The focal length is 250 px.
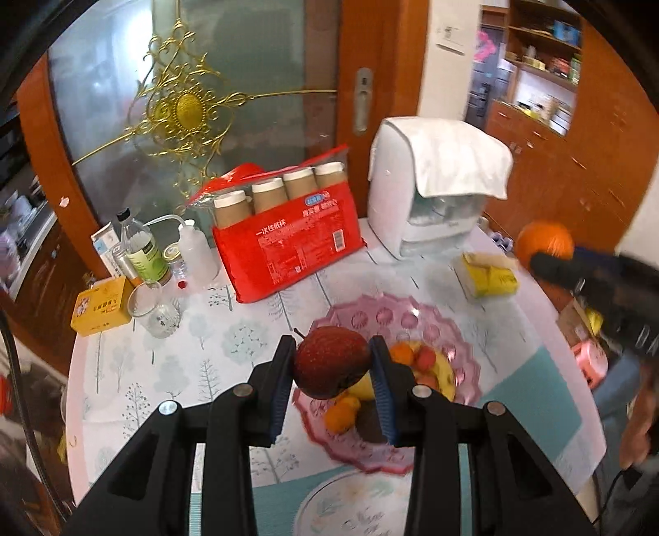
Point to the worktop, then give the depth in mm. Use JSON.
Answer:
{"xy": [135, 371], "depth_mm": 357}

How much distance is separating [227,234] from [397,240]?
325mm

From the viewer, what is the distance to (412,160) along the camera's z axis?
35.5cm

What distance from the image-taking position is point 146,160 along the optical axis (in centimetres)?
38.6

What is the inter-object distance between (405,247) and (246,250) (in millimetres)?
323

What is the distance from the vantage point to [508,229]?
1.71 metres

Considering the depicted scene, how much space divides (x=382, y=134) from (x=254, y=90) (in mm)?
265

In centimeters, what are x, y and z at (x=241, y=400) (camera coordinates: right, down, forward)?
(-2.7, 3.8, 7.0)

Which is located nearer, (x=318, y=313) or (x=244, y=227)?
(x=244, y=227)

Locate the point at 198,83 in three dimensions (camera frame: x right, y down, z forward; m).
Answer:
(-0.240, -0.363, 0.318)

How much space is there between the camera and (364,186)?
593 millimetres

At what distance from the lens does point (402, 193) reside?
0.42 metres

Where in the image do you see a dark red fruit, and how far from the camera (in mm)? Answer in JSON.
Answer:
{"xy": [331, 361], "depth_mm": 100}

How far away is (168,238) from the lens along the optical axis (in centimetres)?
48.0

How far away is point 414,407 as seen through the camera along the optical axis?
0.07 metres

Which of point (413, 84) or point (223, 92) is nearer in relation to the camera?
point (223, 92)

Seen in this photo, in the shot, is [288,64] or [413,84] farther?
[413,84]

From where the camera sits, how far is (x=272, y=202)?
0.41 m
